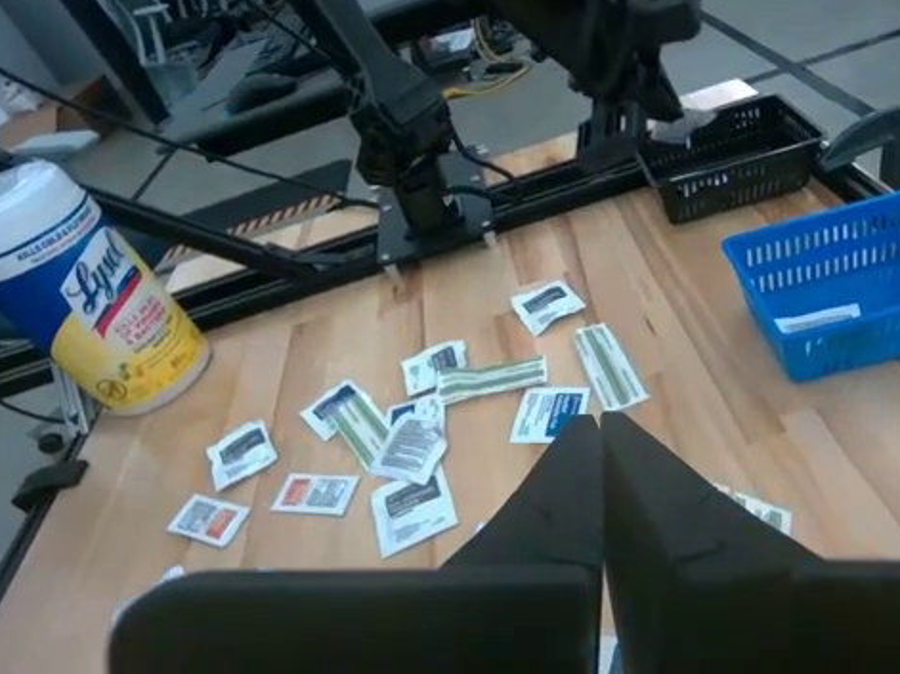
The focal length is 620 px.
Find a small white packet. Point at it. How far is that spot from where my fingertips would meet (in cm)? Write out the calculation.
Where the fingertips would meet: pixel (599, 438), depth ≈ 10.9 cm
Small white packet: pixel (551, 302), depth ≈ 53.1 cm
Forward = object depth - fingertip depth = 53.1 - 10.9 = 42.2 cm
Right of the fingertips ≈ 0.0 cm
Down from the fingertips ≈ -4.5 cm
Straight-line distance = √(forward² + right² + down²) = √(42.2² + 0.0² + (-4.5)²) = 42.4 cm
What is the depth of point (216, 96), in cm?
112.8
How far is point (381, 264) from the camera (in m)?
0.62
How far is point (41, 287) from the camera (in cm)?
47.7
